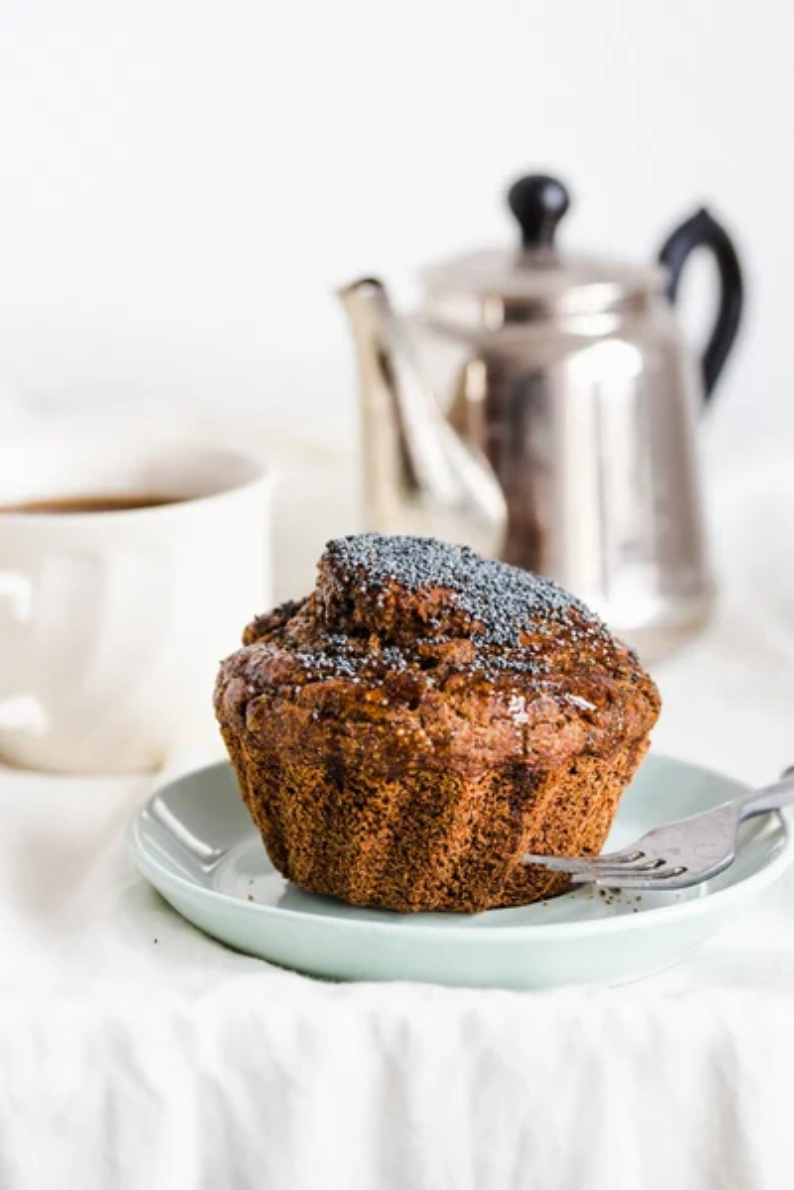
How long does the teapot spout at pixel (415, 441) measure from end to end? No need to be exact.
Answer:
0.09m
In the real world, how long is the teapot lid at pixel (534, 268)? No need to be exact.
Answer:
0.08m
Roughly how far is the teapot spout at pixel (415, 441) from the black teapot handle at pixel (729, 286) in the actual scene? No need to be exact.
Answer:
0.15m
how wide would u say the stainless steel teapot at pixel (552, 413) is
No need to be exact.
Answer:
0.14m
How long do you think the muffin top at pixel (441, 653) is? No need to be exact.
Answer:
0.10m
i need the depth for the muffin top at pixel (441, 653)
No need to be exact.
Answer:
0.60m
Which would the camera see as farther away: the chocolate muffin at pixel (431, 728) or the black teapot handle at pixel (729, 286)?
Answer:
the black teapot handle
